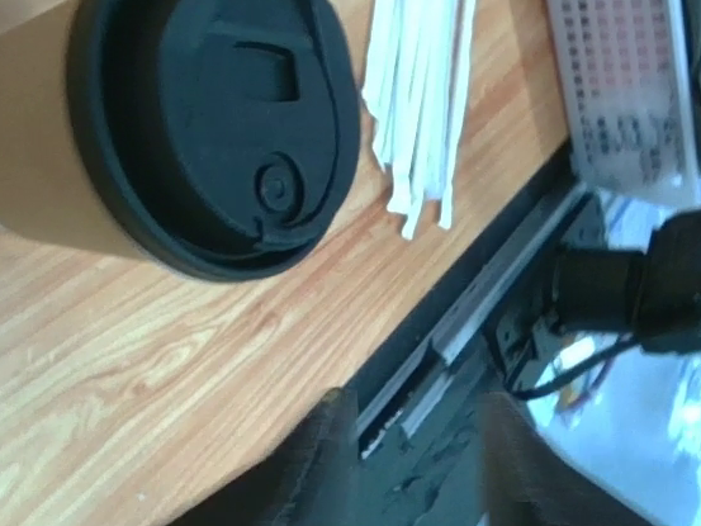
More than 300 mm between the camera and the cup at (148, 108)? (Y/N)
N

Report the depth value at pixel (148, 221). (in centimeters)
about 19.7 cm

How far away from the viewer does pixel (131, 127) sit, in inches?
about 7.6 in

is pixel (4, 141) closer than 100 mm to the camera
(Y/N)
N

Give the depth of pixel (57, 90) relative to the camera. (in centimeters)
about 19.7 cm

